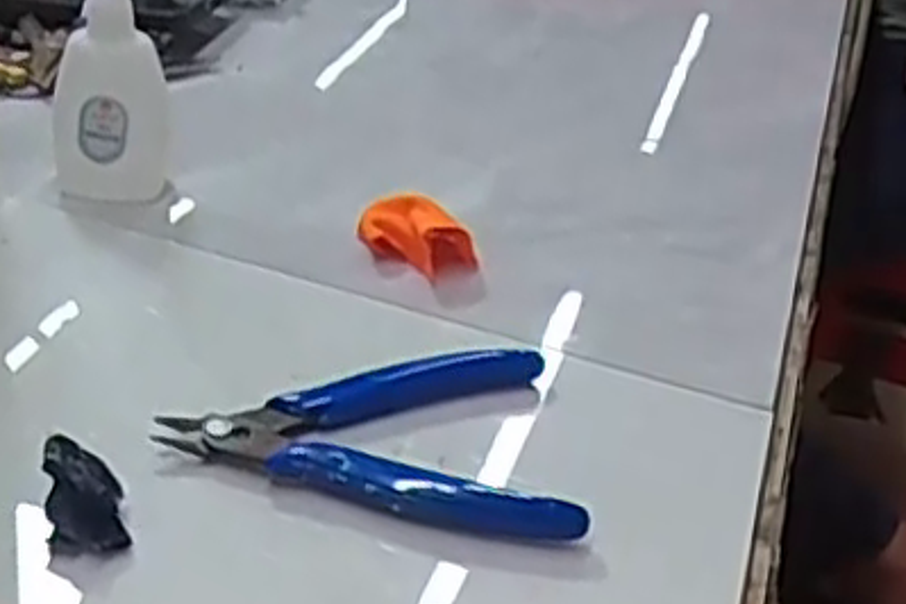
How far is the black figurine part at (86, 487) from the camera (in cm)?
34.8
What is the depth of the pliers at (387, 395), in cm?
39.7
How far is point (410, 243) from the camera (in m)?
0.473
